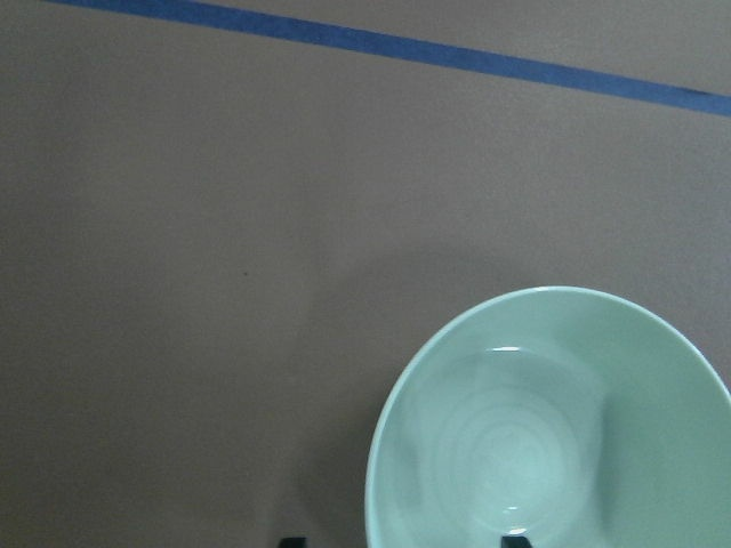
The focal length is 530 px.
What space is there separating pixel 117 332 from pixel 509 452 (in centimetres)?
14.4

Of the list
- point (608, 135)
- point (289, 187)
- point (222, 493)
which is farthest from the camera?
point (608, 135)

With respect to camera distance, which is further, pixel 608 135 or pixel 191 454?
pixel 608 135

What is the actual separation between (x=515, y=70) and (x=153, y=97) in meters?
0.144

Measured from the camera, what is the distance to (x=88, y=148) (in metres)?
0.190

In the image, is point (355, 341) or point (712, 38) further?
point (712, 38)

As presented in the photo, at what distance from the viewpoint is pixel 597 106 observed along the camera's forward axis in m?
0.224

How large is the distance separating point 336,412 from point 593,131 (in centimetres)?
15.5

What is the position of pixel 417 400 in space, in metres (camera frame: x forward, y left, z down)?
(0.188, -0.018, 0.044)

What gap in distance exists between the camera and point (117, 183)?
0.189 m

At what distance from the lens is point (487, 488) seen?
0.619 feet

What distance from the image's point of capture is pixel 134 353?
181 mm

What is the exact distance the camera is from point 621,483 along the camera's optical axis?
0.191m

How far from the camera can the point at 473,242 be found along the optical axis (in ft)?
0.676

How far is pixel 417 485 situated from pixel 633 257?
0.410 ft

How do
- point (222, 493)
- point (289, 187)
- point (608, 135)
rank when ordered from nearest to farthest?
point (222, 493) → point (289, 187) → point (608, 135)

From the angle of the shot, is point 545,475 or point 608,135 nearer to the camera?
point 545,475

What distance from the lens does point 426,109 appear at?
0.695 ft

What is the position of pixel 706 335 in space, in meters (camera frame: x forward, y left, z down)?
(0.214, -0.138, 0.023)

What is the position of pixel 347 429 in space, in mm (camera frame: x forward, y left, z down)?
(188, 6, 54)

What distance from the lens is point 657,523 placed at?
0.598 ft

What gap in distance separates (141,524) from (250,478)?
0.037 m

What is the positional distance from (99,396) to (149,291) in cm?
3.8
